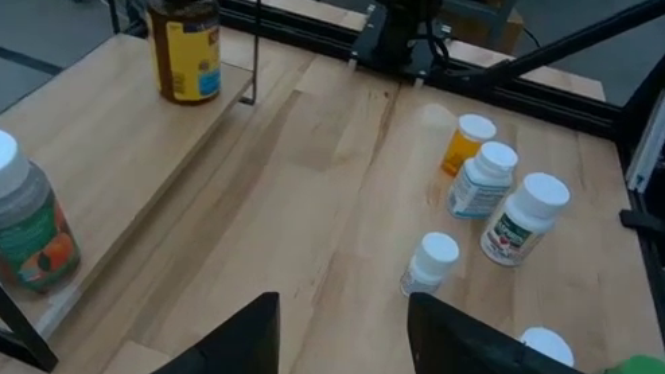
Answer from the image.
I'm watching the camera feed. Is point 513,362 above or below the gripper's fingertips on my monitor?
Below.
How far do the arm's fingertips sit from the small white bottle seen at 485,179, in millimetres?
408 millimetres.
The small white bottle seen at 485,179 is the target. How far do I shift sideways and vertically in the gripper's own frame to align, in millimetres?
Right: 177 millimetres, then down: 43 millimetres.
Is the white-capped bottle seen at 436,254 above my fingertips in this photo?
Yes.
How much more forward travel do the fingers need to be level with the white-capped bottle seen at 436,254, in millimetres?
257 millimetres.
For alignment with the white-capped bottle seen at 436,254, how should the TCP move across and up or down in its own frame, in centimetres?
Right: 10.0 centimetres, then down: 8.7 centimetres.
